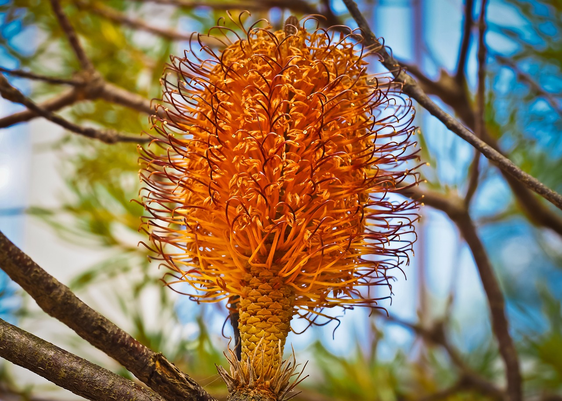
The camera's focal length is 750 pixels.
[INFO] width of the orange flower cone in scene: 9.4 centimetres.
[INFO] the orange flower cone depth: 24.9 centimetres.
